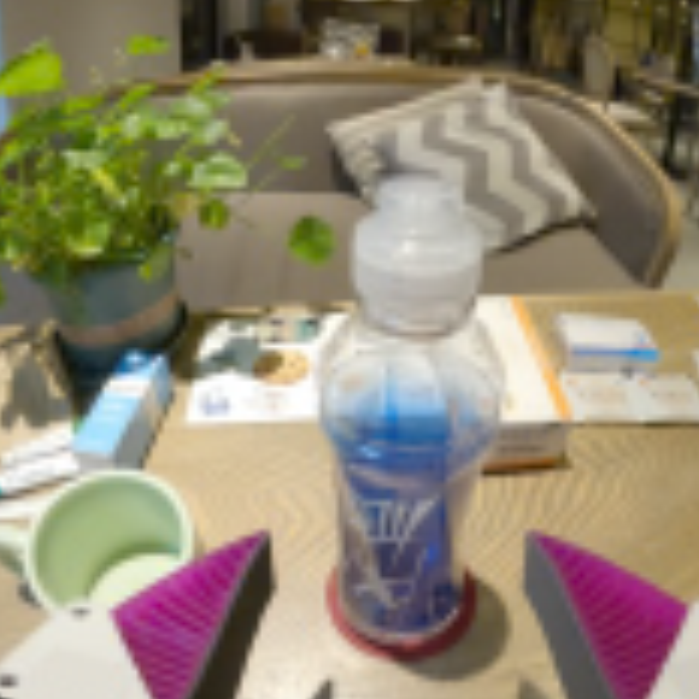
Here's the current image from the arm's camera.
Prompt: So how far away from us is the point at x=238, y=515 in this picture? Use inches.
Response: roughly 14 inches

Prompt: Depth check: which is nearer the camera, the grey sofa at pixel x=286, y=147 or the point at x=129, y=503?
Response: the point at x=129, y=503

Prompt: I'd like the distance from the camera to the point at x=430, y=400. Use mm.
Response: roughly 165 millimetres

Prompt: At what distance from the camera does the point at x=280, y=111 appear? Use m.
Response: roughly 1.30 metres

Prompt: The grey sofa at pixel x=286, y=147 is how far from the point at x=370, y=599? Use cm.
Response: roughly 130 centimetres

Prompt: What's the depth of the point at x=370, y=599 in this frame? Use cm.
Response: roughly 24 centimetres

